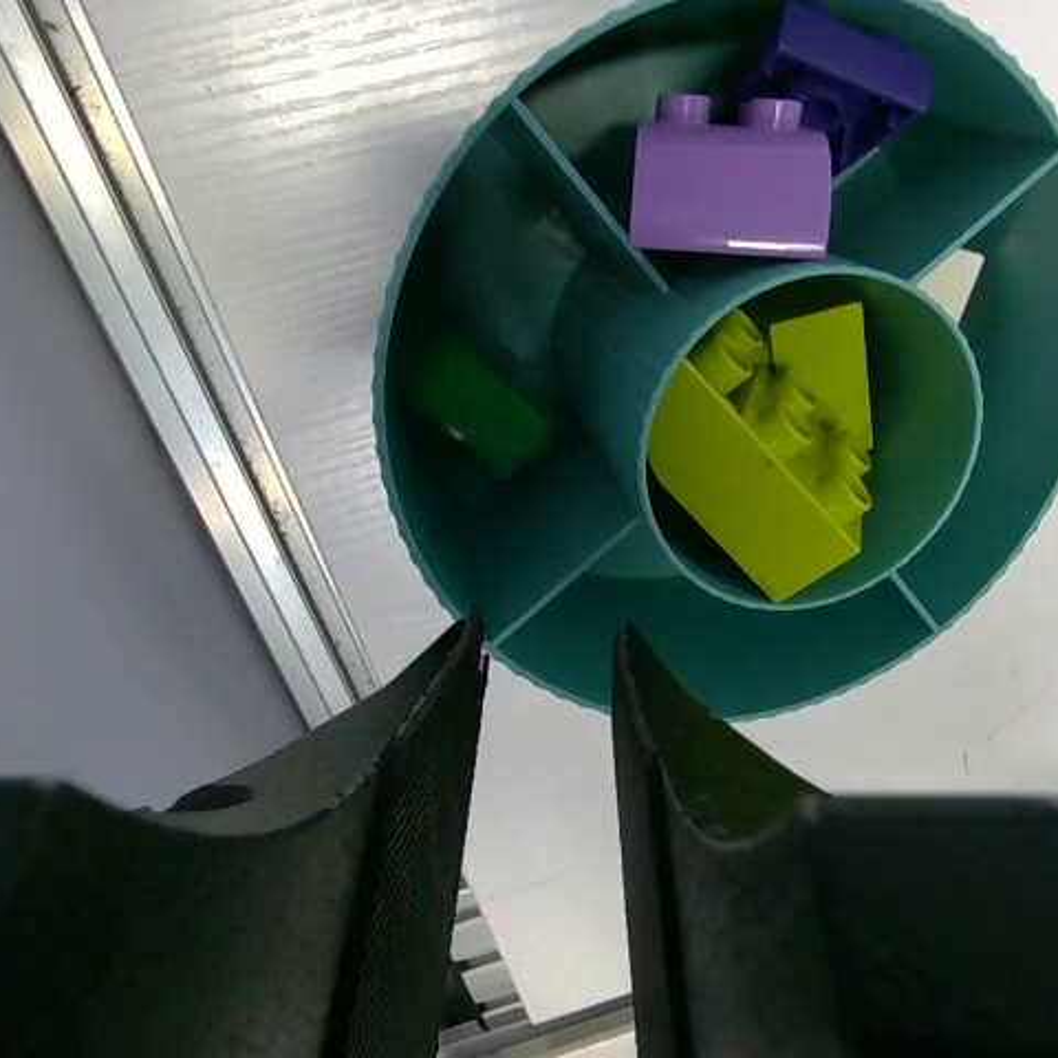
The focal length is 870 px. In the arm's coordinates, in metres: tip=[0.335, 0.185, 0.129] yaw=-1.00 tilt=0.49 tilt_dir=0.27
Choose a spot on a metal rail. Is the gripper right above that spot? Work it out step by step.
Metal rail: pixel (166, 375)
Spot straight below the gripper: (511, 483)
Gap right in the image ≈ -0.098 m
Gap up in the image ≈ 0.016 m
Image right, in the arm's axes = (cos(yaw), sin(yaw)) = (cos(-1.00), sin(-1.00)) = (0.540, -0.841)
Image up, in the arm's axes = (-sin(yaw), cos(yaw)) = (0.841, 0.540)
Move = gap right * image right + gap up * image up = -0.098 * (0.540, -0.841) + 0.016 * (0.841, 0.540) = (-0.039, 0.091) m
Target = tip + move = (0.335, 0.185) + (-0.039, 0.091) = (0.296, 0.276) m
Distance to move = sqrt((-0.039)^2 + 0.091^2) = 0.099 m
Lined up (within 0.02 m)? 0.099 >= 0.02, so no
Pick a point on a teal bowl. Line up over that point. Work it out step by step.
Teal bowl: pixel (541, 640)
Spot straight below the gripper: (511, 483)
Gap right in the image ≈ 0.003 m
Gap up in the image ≈ -0.026 m
Image right, in the arm's axes = (cos(yaw), sin(yaw)) = (cos(-1.00), sin(-1.00)) = (0.540, -0.841)
Image up, in the arm's axes = (-sin(yaw), cos(yaw)) = (0.841, 0.540)
Move = gap right * image right + gap up * image up = 0.003 * (0.540, -0.841) + (-0.026) * (0.841, 0.540) = (-0.020, -0.017) m
Target = tip + move = (0.335, 0.185) + (-0.020, -0.017) = (0.315, 0.168) m
Distance to move = sqrt((-0.020)^2 + (-0.017)^2) = 0.026 m
Lined up already (within 0.02 m)? 0.026 >= 0.02, so no
